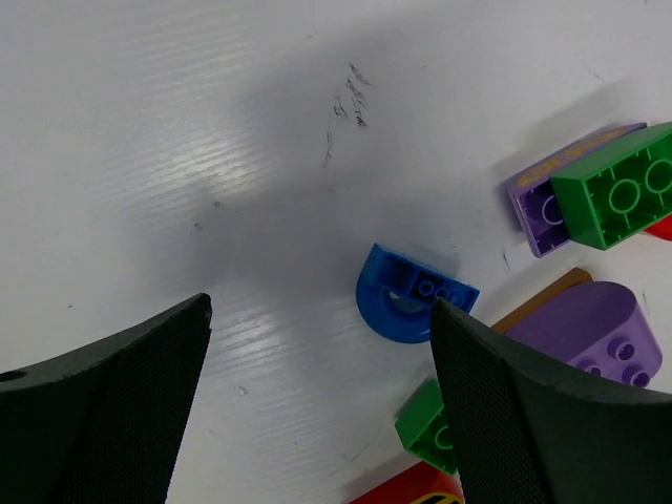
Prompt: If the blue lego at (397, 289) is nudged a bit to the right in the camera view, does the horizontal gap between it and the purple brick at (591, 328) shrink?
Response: Yes.

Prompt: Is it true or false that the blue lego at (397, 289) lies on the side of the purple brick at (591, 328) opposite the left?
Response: False.

